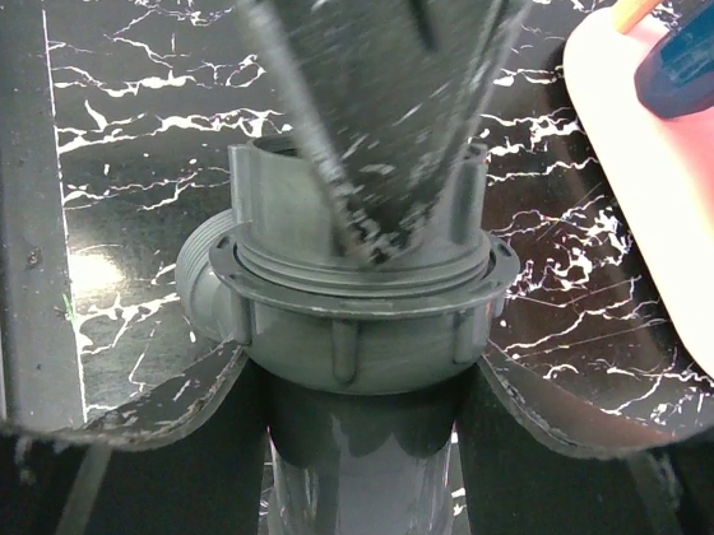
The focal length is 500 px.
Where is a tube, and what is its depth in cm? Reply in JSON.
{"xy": [357, 474], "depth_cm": 11.0}
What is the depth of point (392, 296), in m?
0.087
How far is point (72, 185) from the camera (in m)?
0.313
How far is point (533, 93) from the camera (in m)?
0.466
